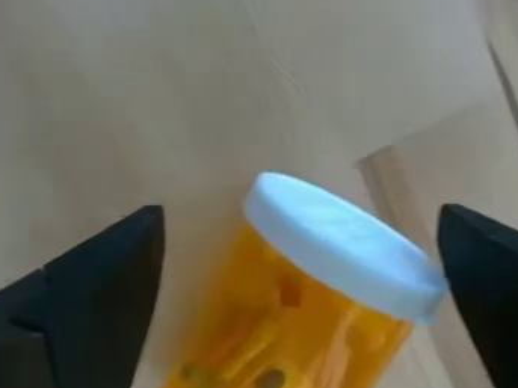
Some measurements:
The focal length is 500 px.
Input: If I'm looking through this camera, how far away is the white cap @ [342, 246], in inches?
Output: I'd say 3.7 in.
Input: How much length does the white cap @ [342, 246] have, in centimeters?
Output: 4.3 cm.
